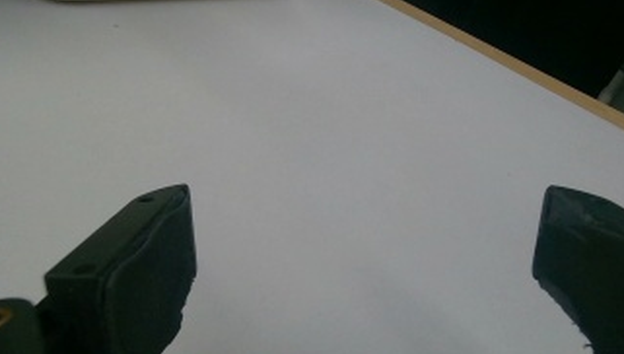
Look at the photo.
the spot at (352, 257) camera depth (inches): 7.5
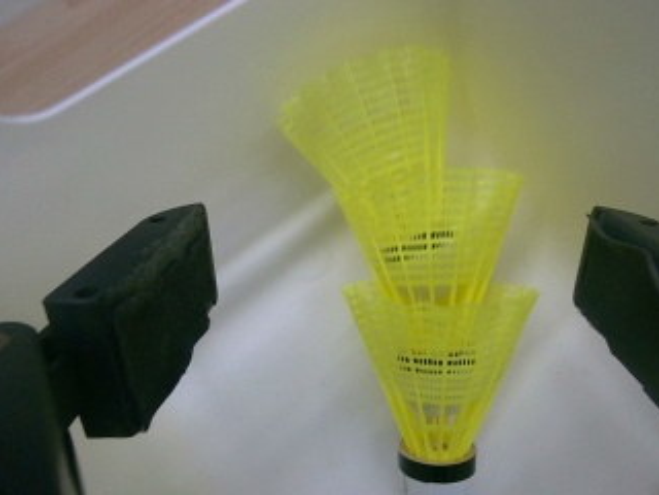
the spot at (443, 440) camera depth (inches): 5.4
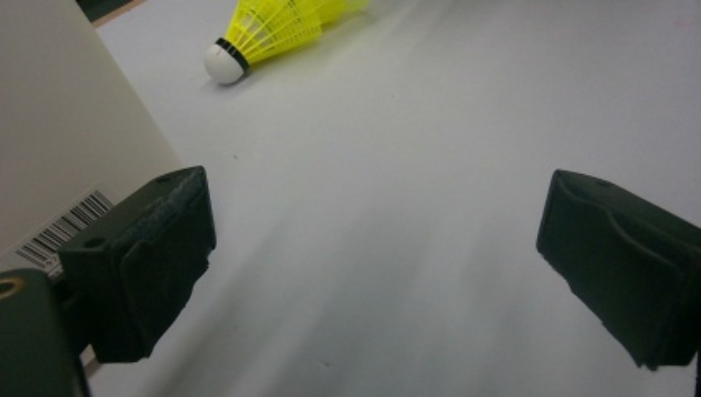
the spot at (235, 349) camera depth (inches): 5.1
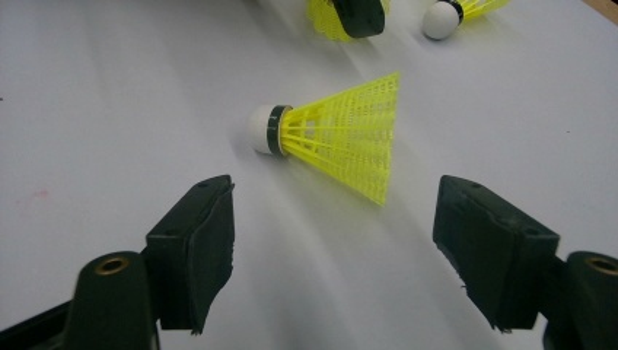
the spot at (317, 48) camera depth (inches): 9.3
